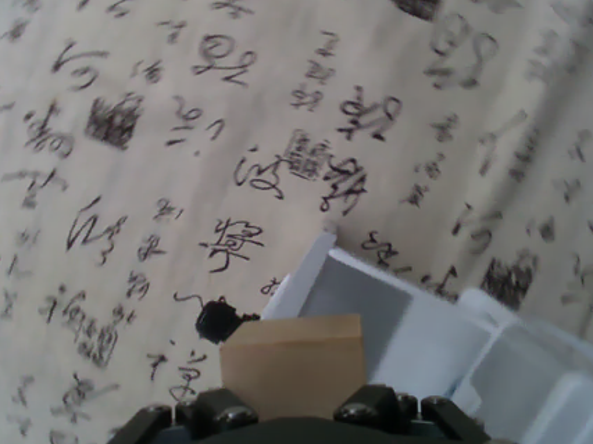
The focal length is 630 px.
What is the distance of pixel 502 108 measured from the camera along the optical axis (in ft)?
1.421

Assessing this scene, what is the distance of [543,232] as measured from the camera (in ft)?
1.449

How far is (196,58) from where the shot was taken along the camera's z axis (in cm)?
44.1

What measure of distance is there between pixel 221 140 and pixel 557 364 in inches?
10.36

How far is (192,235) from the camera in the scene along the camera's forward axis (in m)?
0.454

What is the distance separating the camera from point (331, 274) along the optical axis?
1.457 feet

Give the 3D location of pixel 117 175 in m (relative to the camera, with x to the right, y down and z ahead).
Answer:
(-0.128, -0.033, 0.452)

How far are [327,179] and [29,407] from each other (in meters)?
0.276

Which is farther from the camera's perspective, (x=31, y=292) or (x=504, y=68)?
(x=31, y=292)

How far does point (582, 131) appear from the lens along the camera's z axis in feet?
1.423

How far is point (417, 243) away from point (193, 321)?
0.172 metres

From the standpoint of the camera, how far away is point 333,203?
17.58 inches

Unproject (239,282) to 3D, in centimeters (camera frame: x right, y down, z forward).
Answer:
(-4.1, 4.4, 45.6)

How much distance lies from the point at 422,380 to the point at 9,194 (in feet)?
1.072

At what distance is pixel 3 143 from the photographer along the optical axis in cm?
45.3

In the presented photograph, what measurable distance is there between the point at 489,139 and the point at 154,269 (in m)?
0.256

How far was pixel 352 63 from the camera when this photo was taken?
1.430ft

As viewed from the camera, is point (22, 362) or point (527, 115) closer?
point (527, 115)

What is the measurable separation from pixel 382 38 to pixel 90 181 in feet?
0.754

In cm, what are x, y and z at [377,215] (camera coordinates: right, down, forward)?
(5.7, -0.4, 44.6)
